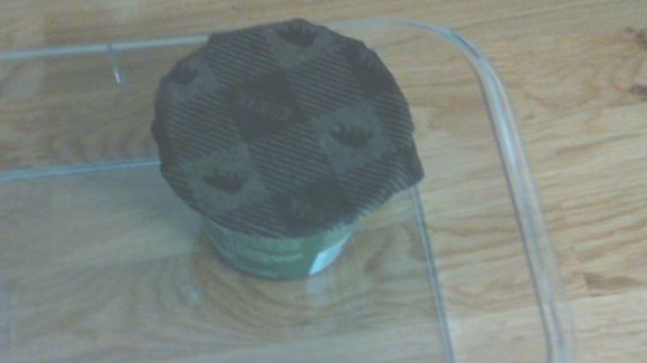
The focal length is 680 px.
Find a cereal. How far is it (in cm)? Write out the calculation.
Location: (284, 129)
Edges: (192, 207), (383, 66)
Size in pixels = √((383 - 192)² + (207 - 66)²) = 237 px
Physical size ≈ 9.2 cm
Distance = focal length · physical size / size in pixels = 680 · 9.2 / 237 = 26.4 cm
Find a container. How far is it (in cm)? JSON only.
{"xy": [536, 296], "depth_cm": 32.5}
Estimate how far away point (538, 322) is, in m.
0.322
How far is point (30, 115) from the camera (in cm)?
34.4
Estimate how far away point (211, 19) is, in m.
0.372
